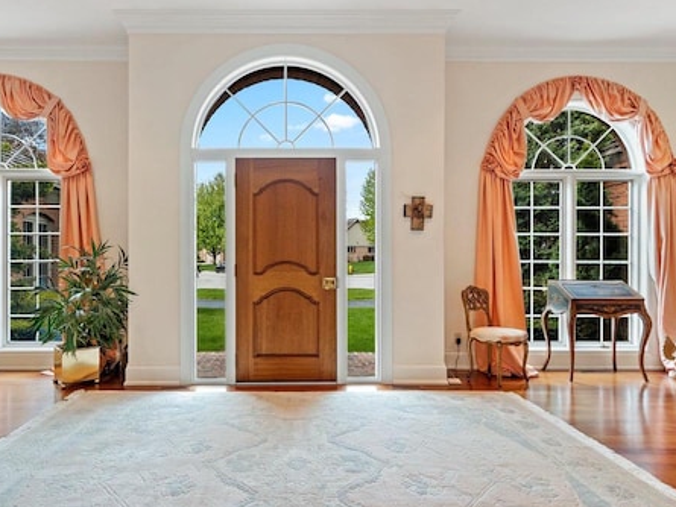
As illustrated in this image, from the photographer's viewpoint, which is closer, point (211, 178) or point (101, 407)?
point (101, 407)

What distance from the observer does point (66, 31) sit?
15.4 ft

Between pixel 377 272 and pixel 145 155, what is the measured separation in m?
2.38

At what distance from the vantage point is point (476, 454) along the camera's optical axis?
3.19 metres

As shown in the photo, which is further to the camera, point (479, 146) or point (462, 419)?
point (479, 146)

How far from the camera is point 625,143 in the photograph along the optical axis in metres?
5.87

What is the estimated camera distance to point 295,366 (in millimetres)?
4799

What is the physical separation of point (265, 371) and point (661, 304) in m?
4.02

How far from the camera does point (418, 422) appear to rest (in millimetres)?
3748

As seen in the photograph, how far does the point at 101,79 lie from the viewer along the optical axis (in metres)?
5.10

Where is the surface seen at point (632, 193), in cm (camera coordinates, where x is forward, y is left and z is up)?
(587, -310, 64)

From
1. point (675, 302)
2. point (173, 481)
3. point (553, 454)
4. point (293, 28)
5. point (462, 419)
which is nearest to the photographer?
point (173, 481)

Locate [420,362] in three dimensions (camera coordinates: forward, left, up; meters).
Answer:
(4.87, -0.73, -0.99)

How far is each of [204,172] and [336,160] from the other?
4.07 feet

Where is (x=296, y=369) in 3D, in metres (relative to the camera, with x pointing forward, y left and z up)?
(4.80, 0.39, -1.07)

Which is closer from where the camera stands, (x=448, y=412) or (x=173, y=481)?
(x=173, y=481)

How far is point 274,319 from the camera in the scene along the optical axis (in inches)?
188

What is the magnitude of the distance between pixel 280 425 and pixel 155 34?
3.54m

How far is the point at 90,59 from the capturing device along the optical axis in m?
5.07

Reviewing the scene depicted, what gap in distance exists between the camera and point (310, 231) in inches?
189

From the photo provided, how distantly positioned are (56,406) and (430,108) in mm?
4045

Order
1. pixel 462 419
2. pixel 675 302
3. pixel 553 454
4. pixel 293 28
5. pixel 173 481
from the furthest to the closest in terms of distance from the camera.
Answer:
pixel 675 302 → pixel 293 28 → pixel 462 419 → pixel 553 454 → pixel 173 481

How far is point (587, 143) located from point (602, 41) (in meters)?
1.01
